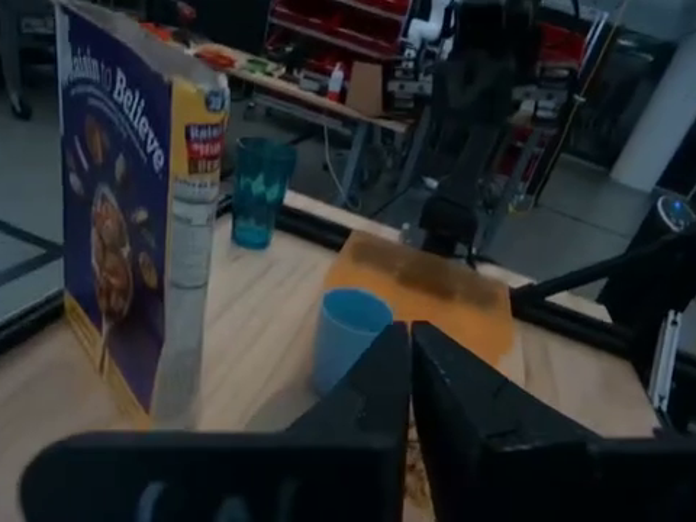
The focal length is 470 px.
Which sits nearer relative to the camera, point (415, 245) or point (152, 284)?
point (152, 284)

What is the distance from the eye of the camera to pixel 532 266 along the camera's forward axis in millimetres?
3460

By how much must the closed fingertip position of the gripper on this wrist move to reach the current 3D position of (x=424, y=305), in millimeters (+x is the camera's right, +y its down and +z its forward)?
(106, 50, 631)

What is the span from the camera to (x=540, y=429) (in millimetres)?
59

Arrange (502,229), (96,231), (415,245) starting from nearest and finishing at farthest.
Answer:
(96,231), (415,245), (502,229)

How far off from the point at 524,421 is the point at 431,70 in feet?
1.537

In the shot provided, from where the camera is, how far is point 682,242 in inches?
26.36

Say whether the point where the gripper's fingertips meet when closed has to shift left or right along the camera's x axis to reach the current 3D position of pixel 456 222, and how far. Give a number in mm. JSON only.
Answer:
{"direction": "right", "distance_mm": 156}

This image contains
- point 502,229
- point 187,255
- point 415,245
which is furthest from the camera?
point 502,229

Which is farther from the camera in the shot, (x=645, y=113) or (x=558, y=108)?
(x=645, y=113)

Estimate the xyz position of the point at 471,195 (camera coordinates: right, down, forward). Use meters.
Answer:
(0.190, -0.101, 0.709)

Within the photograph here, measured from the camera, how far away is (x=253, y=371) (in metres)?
0.520

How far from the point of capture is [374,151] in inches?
145.65

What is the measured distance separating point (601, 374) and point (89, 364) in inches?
27.24

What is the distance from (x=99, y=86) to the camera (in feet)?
1.105

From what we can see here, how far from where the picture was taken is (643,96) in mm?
5224

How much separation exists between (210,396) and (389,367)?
1.440 feet

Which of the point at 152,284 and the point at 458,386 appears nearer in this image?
the point at 458,386

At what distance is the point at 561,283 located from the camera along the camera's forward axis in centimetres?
75.3

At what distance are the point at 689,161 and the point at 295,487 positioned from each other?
6697mm

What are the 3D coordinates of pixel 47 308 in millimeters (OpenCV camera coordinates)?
(-309, 49, 496)

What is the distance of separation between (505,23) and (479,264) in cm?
57.9

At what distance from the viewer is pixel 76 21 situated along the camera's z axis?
0.347 meters

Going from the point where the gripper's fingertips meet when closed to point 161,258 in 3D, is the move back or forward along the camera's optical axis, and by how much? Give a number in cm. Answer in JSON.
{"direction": "forward", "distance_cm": 21.3}

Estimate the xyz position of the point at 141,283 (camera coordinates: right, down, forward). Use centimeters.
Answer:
(-15.4, 1.7, 35.8)

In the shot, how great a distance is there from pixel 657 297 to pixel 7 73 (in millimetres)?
4038

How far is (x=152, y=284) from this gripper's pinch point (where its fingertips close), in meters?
0.281
